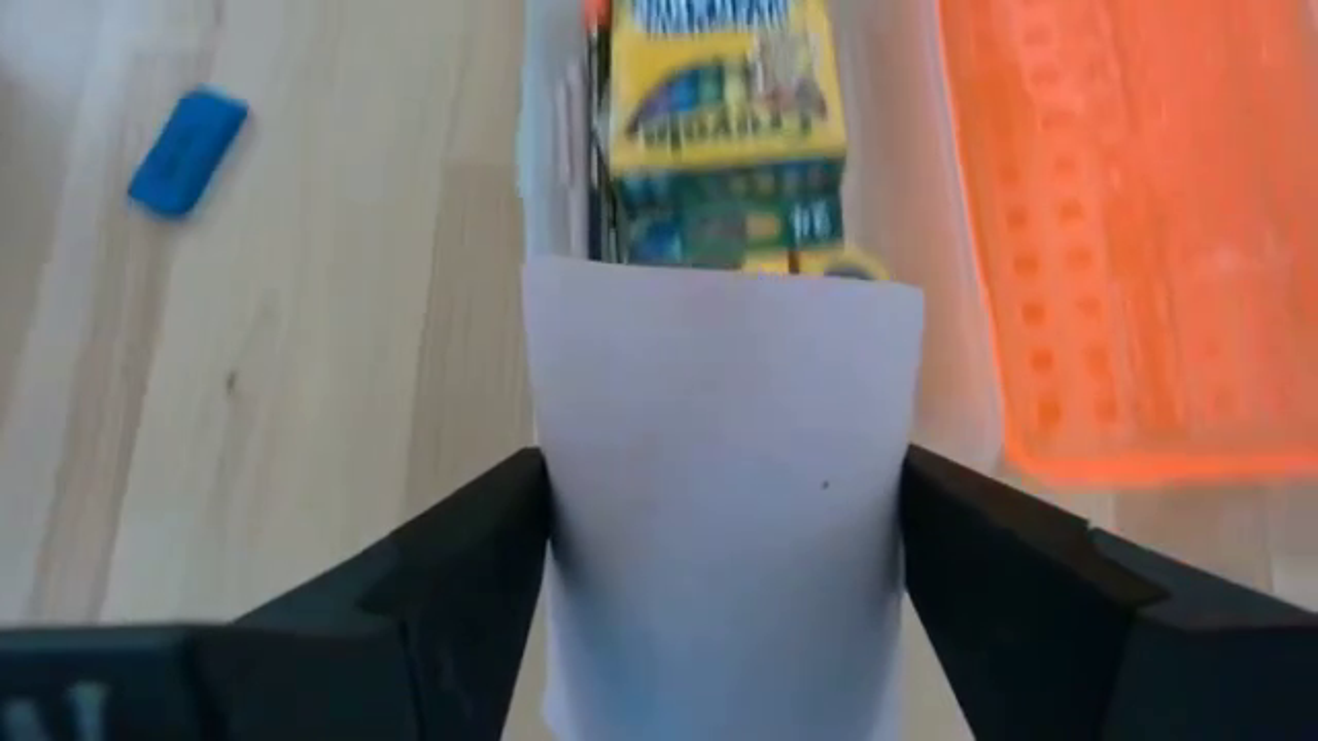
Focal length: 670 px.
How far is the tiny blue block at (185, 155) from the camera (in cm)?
24.5
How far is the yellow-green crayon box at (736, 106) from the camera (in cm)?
20.0
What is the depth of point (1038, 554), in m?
0.07
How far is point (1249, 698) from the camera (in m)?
0.05
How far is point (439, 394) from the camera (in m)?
0.23
